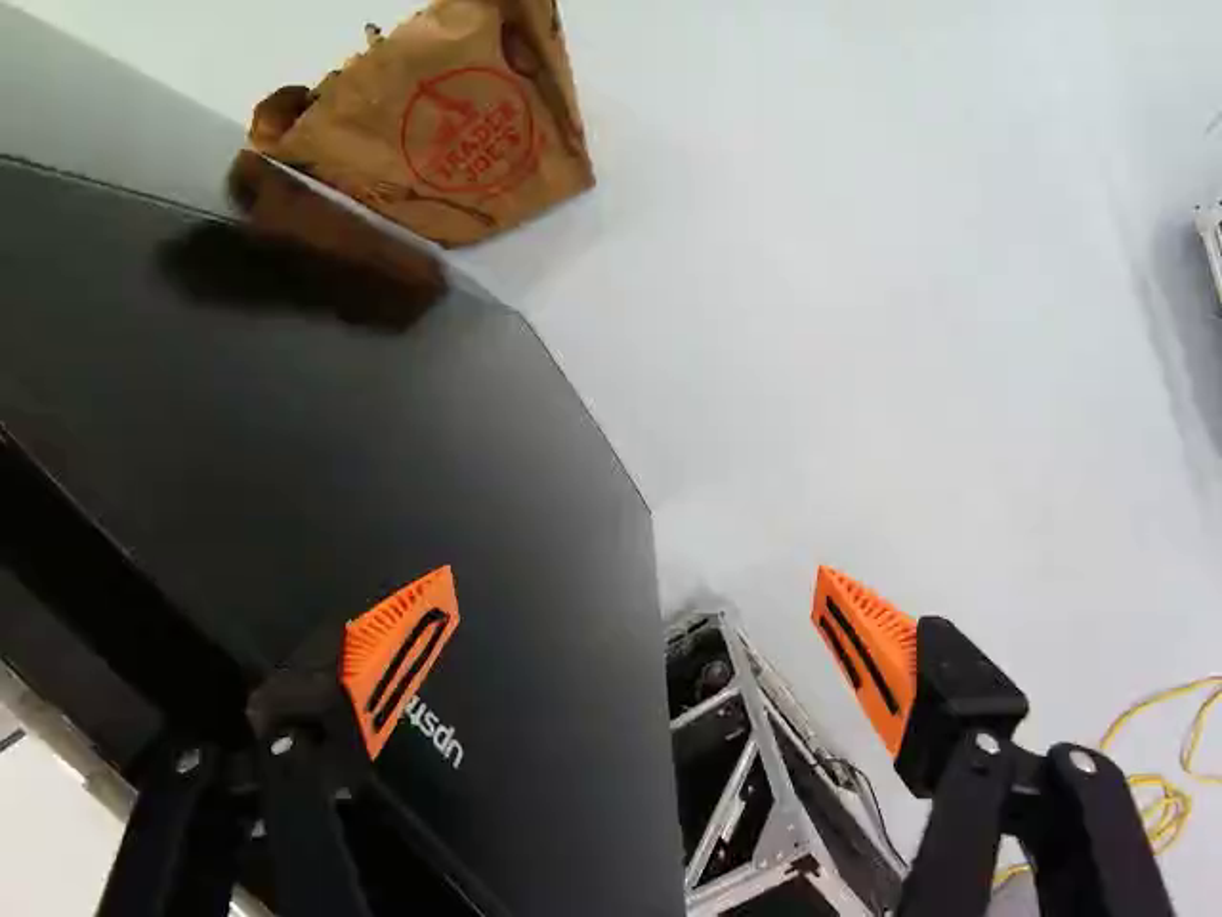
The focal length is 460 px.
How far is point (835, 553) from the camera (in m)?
0.969
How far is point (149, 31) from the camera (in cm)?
73.8
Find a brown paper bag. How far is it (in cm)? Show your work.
Pixel: (447, 125)
Edges: (315, 177), (570, 75)
Apparent span = √((570 − 315)² + (177 − 75)²) = 275 px
True span ≈ 34.3 cm
Depth = focal length × true span ÷ apparent span = 460 × 34.3 ÷ 275 = 57.4 cm
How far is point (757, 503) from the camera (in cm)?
94.3
